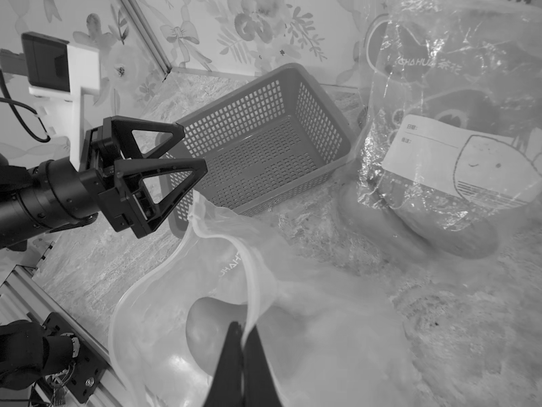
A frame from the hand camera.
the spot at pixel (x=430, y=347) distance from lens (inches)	14.4
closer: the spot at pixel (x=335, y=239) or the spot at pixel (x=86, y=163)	spot at pixel (x=86, y=163)
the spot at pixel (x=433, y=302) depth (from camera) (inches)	15.3
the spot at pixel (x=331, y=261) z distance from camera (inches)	17.1
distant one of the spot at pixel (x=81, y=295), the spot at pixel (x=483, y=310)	spot at pixel (x=81, y=295)
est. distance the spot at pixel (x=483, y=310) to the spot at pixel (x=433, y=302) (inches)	2.5
